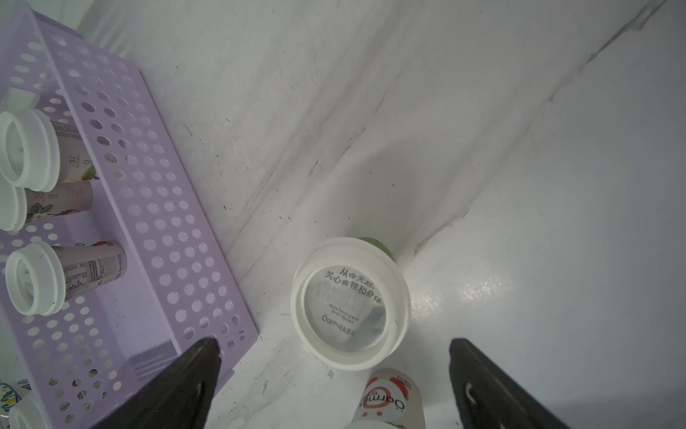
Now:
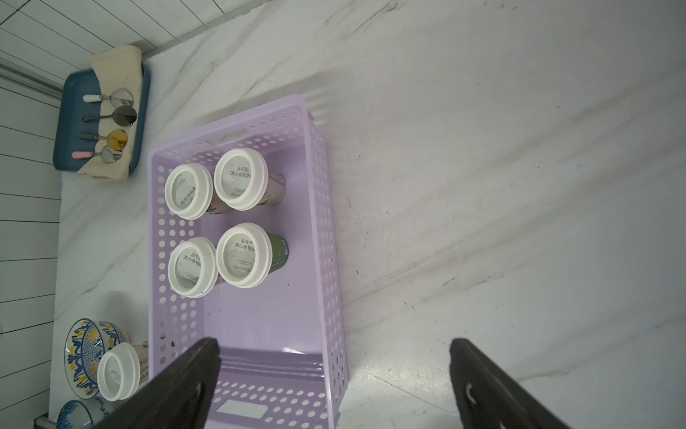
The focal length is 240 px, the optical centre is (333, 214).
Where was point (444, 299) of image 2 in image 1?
[316, 191]
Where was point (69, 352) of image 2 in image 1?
out of view
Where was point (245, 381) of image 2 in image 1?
hidden
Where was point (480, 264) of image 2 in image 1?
[337, 128]
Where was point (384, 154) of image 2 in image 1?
[199, 49]
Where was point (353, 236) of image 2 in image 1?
[206, 167]
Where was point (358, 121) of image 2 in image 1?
[160, 23]
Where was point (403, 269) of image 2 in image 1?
[265, 179]
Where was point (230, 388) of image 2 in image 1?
hidden
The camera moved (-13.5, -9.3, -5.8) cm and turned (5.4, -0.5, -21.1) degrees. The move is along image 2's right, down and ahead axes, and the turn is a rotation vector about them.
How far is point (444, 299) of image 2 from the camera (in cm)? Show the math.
Match in image 1: (316, 191)
Lens distortion: small
Without the rotation = (316, 191) rotated by (-5.4, 0.5, 21.1) degrees = (323, 209)
Disparity in x = 323 - 444 = -121 px
Pixels from centre = 323 - 333 = -10 px
Depth = (focal length * move right - pixels from centre * move ahead) / disparity = (240 * (-13.5) - (-10) * (-5.8)) / (-121) = (-3240 - 58) / (-121) = -3298 / (-121) = 27.3 cm
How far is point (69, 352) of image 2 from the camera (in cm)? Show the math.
Match in image 1: out of view, so can't triangulate
Depth ≈ 42.8 cm
